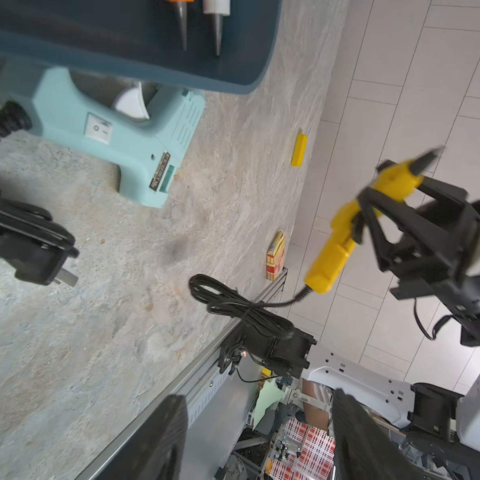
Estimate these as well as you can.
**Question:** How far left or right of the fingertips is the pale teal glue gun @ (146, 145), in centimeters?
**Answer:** 7.5 cm to the left

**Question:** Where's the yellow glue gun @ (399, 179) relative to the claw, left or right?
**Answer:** Right

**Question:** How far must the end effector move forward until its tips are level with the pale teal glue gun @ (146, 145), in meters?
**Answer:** 0.122 m

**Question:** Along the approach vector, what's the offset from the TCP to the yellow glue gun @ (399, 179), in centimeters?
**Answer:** 19.9 cm

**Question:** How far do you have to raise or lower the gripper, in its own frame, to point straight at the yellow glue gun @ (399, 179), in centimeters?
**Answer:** 3.0 cm up

